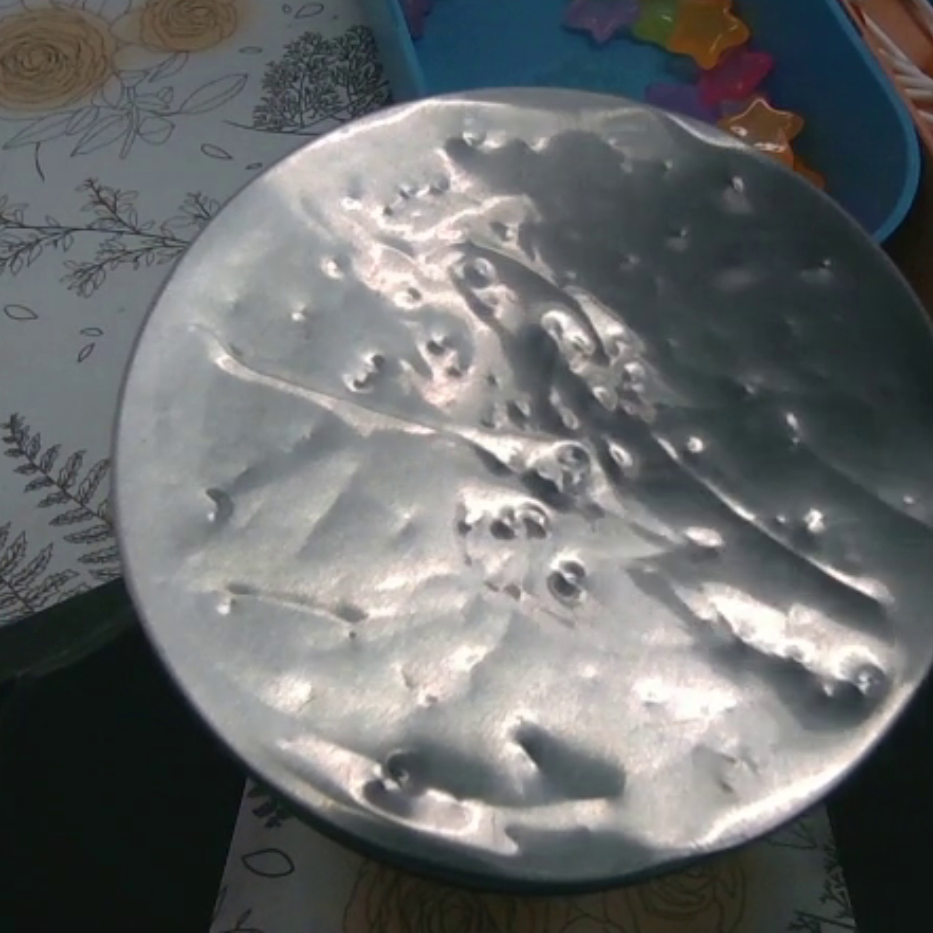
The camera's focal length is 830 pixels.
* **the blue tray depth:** 232 mm
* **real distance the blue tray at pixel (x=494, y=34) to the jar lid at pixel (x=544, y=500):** 195 mm
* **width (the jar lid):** 80 mm
